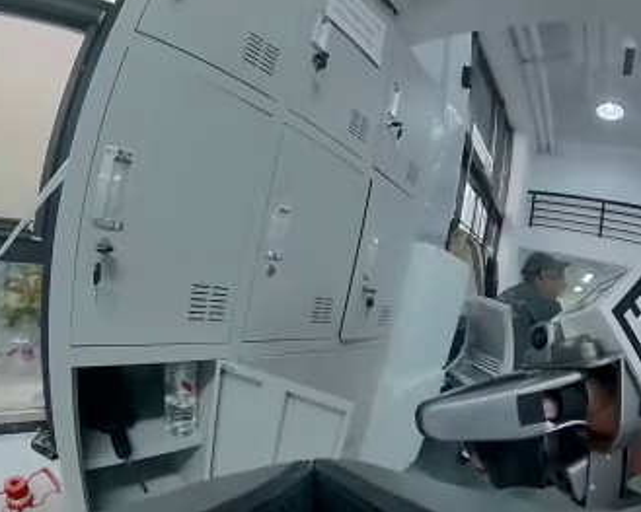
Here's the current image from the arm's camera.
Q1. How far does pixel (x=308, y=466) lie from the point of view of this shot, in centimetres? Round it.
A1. Estimated at 9 centimetres.

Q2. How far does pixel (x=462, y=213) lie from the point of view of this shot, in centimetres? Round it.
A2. Estimated at 351 centimetres.

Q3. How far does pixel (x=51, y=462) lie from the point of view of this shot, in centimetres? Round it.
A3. Estimated at 57 centimetres.

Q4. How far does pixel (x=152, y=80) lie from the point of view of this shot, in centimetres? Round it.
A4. Estimated at 38 centimetres.

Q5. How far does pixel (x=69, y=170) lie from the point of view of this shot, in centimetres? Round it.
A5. Estimated at 31 centimetres.

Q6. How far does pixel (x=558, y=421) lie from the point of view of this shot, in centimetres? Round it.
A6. Estimated at 13 centimetres.

